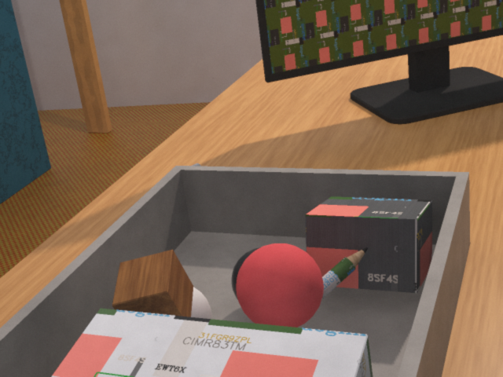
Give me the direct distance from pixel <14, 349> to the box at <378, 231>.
Somewhere around 0.298 meters.
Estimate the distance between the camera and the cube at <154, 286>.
I'd say 0.566 meters.
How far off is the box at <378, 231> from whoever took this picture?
About 0.646 meters from the camera.
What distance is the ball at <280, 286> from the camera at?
0.569 meters from the camera.
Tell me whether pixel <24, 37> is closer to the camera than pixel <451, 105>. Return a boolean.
false
